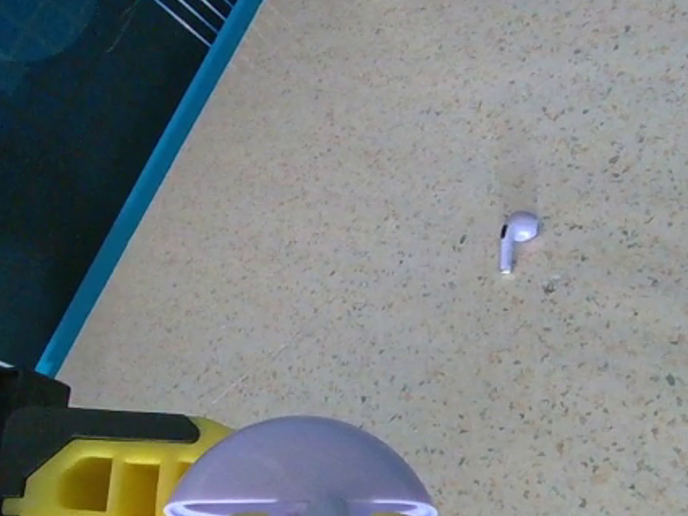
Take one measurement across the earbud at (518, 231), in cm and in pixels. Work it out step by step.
Physical size ≈ 2.7 cm
Edges: (500, 257), (531, 213)
Apparent size = √((531 − 500)² + (257 − 213)²) = 54 px
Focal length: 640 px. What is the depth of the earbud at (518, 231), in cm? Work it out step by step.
Distance = focal length × physical size ÷ apparent size = 640 × 2.7 ÷ 54 = 32.0 cm
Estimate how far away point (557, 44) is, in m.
0.369
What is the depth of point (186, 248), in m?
0.564
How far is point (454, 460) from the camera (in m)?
0.303
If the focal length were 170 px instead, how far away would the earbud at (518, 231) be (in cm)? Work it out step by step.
Distance = focal length × physical size ÷ apparent size = 170 × 2.7 ÷ 54 = 8.5 cm
